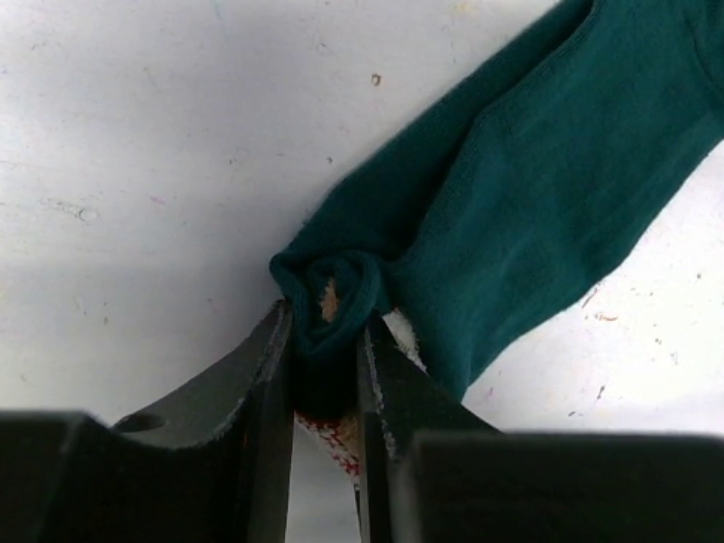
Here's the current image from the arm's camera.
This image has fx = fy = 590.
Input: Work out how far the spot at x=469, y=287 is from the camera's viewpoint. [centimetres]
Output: About 16.8 cm
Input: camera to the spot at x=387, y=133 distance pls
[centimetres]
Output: About 15.1 cm
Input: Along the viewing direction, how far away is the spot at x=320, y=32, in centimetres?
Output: About 13.2 cm
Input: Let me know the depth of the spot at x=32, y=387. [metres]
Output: About 0.137 m
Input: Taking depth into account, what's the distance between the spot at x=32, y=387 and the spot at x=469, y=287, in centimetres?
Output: About 11.5 cm
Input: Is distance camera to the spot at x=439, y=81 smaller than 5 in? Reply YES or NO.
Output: NO
